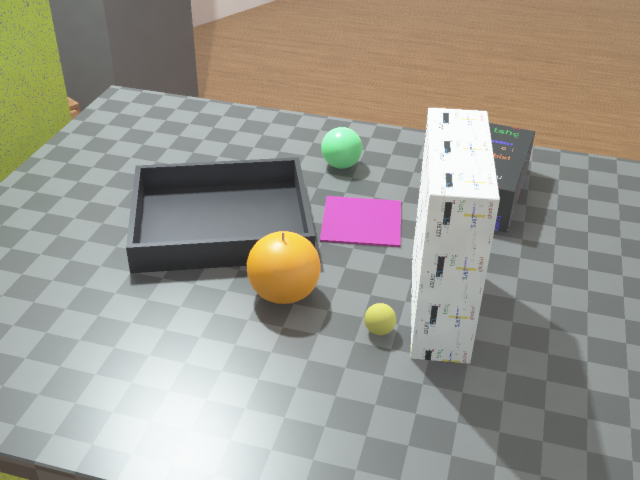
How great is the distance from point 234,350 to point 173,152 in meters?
0.419

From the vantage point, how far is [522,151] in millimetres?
1023

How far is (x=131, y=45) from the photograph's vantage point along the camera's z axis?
2321 mm

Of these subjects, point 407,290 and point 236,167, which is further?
point 236,167

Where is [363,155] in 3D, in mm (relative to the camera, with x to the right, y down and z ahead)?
(63, -122, 1131)

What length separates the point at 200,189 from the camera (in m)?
1.046

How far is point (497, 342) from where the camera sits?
82.3 cm

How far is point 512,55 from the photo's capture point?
3.492m

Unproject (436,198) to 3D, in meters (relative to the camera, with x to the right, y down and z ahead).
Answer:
(0.102, -0.036, 0.685)

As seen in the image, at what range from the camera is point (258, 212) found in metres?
1.005

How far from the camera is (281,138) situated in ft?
3.829

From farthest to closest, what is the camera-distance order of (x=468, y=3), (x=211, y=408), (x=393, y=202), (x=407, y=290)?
1. (x=468, y=3)
2. (x=393, y=202)
3. (x=407, y=290)
4. (x=211, y=408)

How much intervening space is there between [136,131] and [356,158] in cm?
34.4

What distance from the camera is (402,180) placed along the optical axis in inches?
42.43

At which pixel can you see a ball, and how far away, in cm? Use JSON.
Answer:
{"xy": [380, 319], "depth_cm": 80.8}

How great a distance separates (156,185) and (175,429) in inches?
16.15

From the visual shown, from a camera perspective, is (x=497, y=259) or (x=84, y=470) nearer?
(x=84, y=470)

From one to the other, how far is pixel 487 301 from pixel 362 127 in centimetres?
42.0
